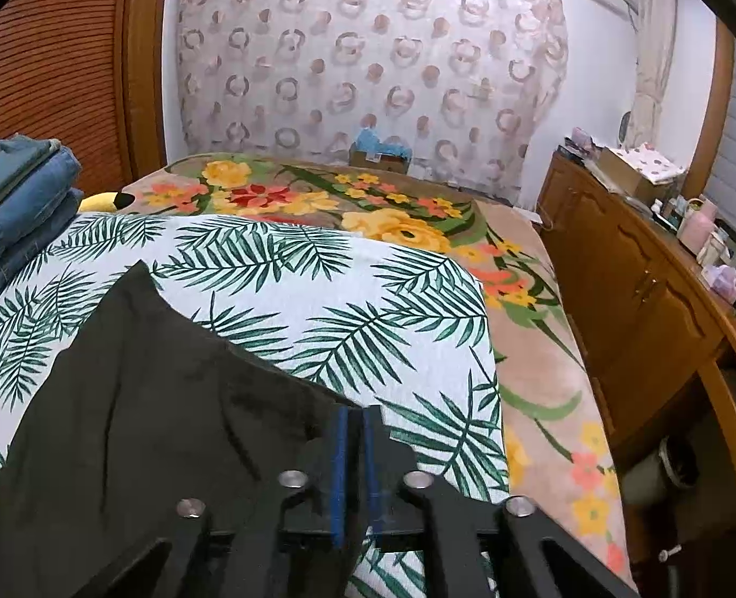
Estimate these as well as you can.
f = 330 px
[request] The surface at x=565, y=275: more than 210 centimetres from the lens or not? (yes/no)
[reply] No.
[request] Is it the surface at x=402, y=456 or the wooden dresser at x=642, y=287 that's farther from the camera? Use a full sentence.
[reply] Of the surface at x=402, y=456 and the wooden dresser at x=642, y=287, the one sitting further away is the wooden dresser at x=642, y=287.
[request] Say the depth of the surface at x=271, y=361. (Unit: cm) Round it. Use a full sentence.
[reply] In camera coordinates, the surface at x=271, y=361 has a depth of 20 centimetres.
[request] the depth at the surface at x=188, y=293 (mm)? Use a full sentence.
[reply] The camera is separated from the surface at x=188, y=293 by 240 millimetres.
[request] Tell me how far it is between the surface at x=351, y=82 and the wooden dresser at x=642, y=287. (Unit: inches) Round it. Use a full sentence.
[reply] As the crow flies, the surface at x=351, y=82 to the wooden dresser at x=642, y=287 is 65 inches.
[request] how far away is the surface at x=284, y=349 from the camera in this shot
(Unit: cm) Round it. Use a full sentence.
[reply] The camera is separated from the surface at x=284, y=349 by 21 centimetres.
